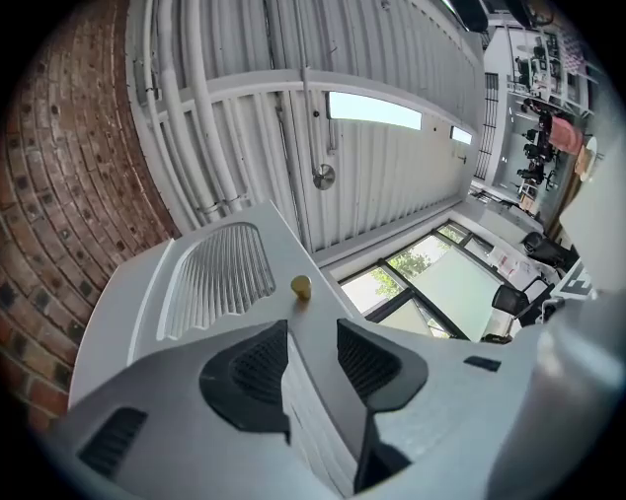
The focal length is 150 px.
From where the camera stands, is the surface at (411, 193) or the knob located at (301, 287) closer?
knob located at (301, 287)

